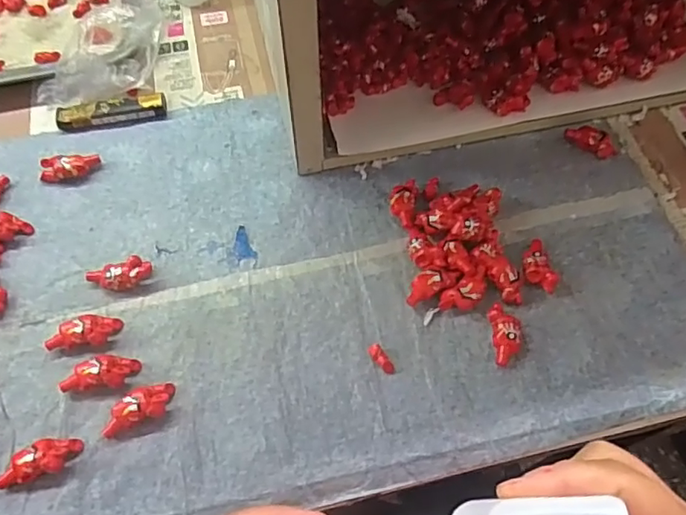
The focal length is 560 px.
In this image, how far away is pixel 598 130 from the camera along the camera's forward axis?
0.410 meters

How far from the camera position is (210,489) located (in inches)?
11.99

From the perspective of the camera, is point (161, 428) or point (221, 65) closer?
point (161, 428)

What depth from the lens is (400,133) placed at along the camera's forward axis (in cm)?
42.1

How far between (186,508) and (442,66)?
346 mm

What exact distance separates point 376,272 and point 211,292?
0.354 feet

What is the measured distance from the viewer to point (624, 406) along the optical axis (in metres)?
0.327

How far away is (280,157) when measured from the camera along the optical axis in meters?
0.417

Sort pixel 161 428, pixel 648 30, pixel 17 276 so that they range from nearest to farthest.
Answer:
pixel 161 428 < pixel 17 276 < pixel 648 30

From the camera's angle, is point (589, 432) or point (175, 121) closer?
point (589, 432)

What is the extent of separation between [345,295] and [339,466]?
0.344ft

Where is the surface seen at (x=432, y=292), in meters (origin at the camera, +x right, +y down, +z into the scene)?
(0.056, 0.022, 0.352)

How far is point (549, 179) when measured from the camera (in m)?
0.406

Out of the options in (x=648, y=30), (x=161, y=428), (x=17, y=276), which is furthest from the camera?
(x=648, y=30)

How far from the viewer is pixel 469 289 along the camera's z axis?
13.73 inches

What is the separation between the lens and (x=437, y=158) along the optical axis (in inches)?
16.33

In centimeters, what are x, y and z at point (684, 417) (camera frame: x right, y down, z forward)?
(20.5, 9.6, 33.8)

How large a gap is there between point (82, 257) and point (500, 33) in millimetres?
350

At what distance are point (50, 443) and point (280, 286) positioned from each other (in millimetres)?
155

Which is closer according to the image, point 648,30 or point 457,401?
point 457,401

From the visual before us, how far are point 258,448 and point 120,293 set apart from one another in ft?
0.444

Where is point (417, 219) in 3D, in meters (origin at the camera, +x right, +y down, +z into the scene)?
(0.050, -0.025, 0.379)

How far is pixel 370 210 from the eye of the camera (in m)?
0.394
